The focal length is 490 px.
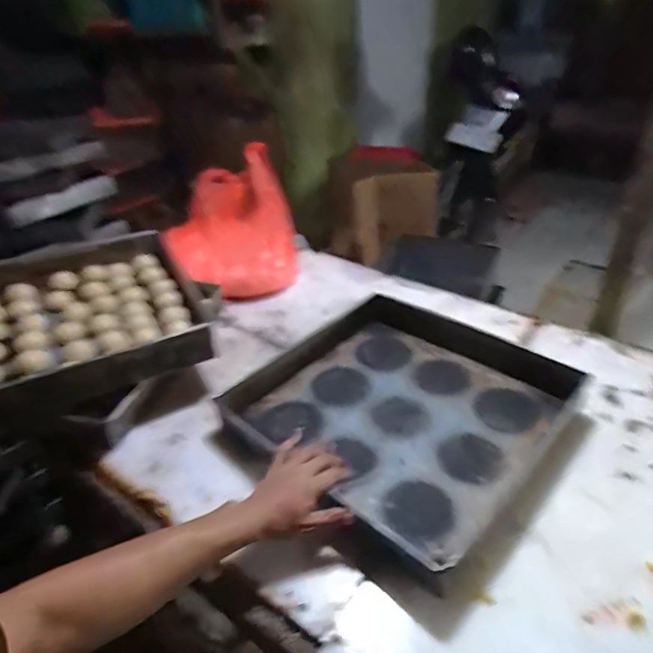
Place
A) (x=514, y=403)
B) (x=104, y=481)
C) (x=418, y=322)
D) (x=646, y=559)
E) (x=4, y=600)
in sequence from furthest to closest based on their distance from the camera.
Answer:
(x=418, y=322) → (x=514, y=403) → (x=104, y=481) → (x=646, y=559) → (x=4, y=600)

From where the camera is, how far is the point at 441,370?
86.8 cm

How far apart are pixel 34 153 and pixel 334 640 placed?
70.38 inches

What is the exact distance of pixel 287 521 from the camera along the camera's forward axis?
54.8cm

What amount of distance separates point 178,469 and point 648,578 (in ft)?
1.94

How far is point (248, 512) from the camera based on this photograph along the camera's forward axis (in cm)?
54.3

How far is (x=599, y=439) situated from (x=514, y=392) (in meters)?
0.14

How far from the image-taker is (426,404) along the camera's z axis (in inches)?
30.56

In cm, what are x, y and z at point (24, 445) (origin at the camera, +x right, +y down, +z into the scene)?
(-94.8, 37.5, 153.8)

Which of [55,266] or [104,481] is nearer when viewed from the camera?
[104,481]

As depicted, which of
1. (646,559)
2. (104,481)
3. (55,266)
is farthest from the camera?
(55,266)

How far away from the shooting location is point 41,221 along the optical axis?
6.009ft

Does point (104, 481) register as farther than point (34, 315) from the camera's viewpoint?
No

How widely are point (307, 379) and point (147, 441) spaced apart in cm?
27.3

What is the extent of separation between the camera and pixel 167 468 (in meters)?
0.69

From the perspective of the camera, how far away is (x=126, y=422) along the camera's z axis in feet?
2.61

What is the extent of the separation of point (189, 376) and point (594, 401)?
2.122 feet

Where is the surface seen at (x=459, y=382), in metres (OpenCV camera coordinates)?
(0.230, 0.096, 0.847)

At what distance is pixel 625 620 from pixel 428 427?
31.8 centimetres

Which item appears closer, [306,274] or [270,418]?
[270,418]

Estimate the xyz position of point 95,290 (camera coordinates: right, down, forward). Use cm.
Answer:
(-45.7, -7.0, 97.1)

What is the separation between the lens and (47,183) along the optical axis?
6.009ft

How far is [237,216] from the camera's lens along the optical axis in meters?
1.24
